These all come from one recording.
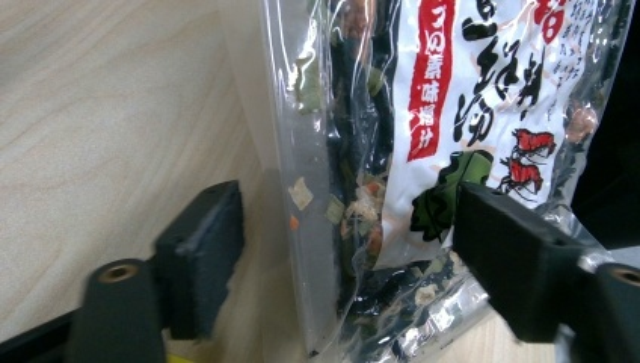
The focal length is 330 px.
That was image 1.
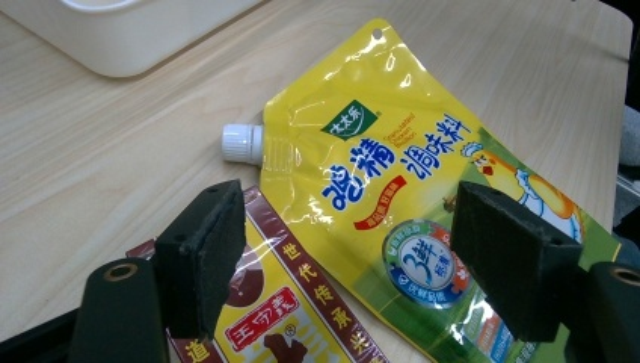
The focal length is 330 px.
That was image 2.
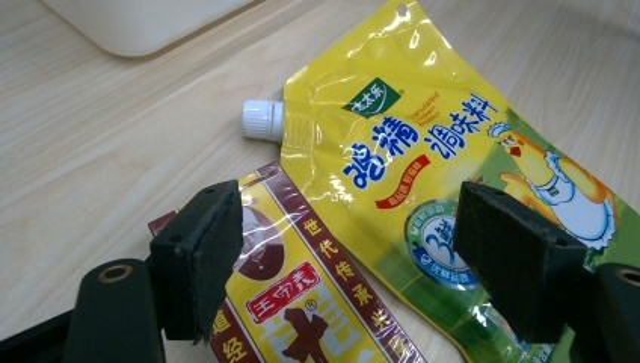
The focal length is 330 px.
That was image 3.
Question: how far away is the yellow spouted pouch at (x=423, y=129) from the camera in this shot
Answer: 17.5 cm.

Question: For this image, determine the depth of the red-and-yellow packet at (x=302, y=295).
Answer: 11.9 cm.

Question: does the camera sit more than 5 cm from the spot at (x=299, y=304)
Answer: Yes.

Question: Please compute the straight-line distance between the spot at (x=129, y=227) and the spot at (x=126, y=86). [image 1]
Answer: 5.4 cm.

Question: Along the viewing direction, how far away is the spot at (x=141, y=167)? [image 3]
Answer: 16.0 cm.

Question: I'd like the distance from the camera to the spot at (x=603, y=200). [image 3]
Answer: 17.0 cm.

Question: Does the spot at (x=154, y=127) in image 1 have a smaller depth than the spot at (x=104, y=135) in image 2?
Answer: Yes.

